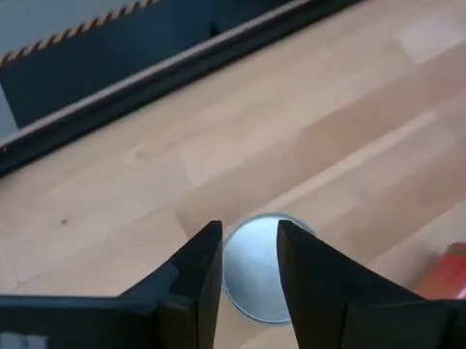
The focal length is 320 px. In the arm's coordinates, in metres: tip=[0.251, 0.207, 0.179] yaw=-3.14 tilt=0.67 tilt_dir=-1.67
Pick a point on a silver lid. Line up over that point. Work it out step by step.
Silver lid: pixel (251, 281)
Where the gripper would land: (215, 262)
Offset right in the image ≈ 0.016 m
Offset up in the image ≈ -0.016 m
Image right, in the arm's axes = (cos(yaw), sin(yaw)) = (cos(-3.14), sin(-3.14)) = (-1.000, -0.002)
Image up, in the arm's axes = (-sin(yaw), cos(yaw)) = (0.002, -1.000)
Move = offset right * image right + offset up * image up = 0.016 * (-1.000, -0.002) + (-0.016) * (0.002, -1.000) = (-0.016, 0.016) m
New position = tip + move = (0.251, 0.207) + (-0.016, 0.016) = (0.235, 0.223) m
Length of the move = sqrt((-0.016)^2 + 0.016^2) = 0.023 m
Already lined up (within 0.02 m)? 0.023 >= 0.02, so no
